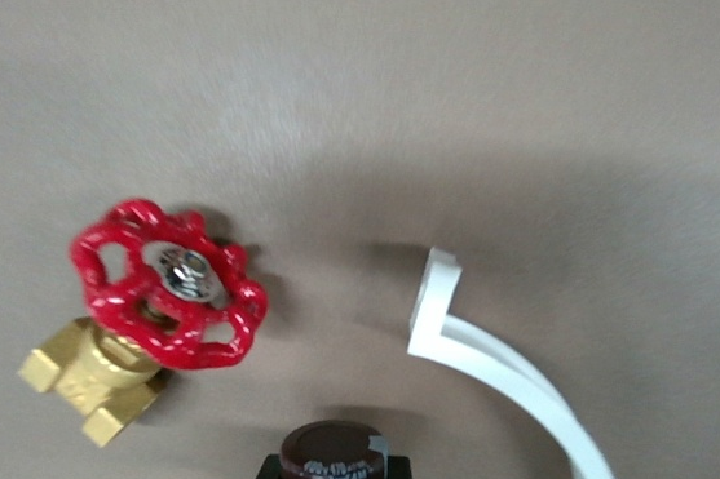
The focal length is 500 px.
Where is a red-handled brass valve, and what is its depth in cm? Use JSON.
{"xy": [184, 284], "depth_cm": 12.5}
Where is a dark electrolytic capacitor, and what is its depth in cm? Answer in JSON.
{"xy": [332, 461], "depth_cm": 13.0}
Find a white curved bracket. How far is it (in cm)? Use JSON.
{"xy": [442, 338], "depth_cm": 13.3}
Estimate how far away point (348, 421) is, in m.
0.154
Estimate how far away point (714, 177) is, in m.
0.141
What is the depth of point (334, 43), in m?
0.139
